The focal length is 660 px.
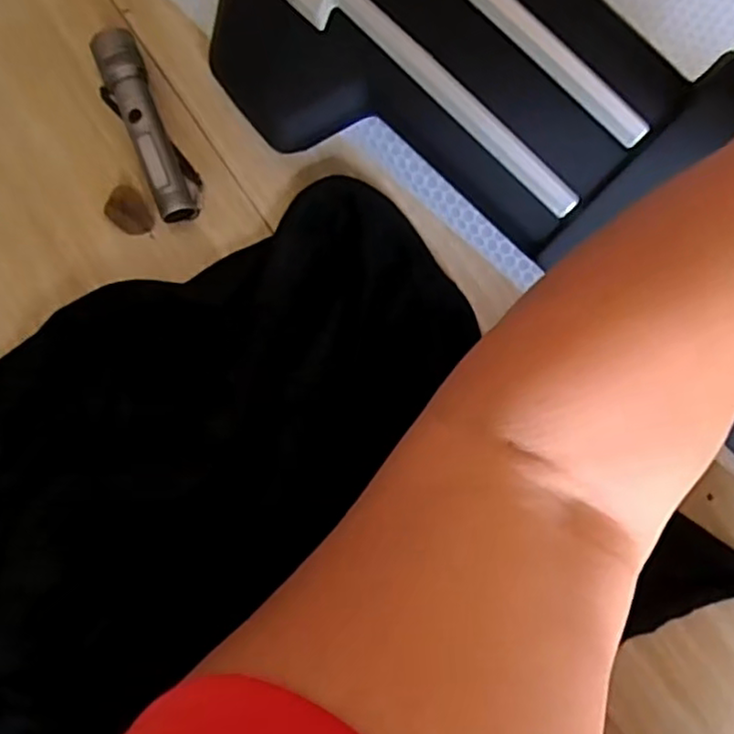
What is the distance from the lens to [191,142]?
0.580 meters

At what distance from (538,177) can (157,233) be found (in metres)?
0.318

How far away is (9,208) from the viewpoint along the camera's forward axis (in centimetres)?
57.0

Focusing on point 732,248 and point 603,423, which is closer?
point 603,423

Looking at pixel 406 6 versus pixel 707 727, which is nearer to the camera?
pixel 406 6

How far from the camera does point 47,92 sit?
0.581 meters

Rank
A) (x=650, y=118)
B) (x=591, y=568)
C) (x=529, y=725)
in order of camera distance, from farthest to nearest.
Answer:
1. (x=650, y=118)
2. (x=591, y=568)
3. (x=529, y=725)

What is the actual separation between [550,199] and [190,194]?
297 mm

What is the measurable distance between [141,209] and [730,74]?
447 millimetres

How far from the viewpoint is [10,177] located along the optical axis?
577mm

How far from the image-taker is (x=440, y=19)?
1.442ft

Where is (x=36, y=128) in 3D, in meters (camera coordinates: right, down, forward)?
(-0.290, -0.210, 0.582)

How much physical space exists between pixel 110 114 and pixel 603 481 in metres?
0.547

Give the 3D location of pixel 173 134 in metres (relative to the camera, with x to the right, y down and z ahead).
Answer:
(-0.170, -0.203, 0.578)

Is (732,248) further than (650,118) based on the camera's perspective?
No

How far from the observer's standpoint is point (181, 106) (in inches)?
23.02

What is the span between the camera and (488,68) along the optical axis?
435 mm

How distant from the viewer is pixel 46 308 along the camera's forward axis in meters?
0.551

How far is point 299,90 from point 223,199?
4.89 inches

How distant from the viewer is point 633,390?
20.7 centimetres

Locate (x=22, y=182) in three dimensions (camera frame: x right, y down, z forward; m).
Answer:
(-0.301, -0.161, 0.577)

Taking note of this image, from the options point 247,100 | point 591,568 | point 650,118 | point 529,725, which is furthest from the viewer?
point 247,100

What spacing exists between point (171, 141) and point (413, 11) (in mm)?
242
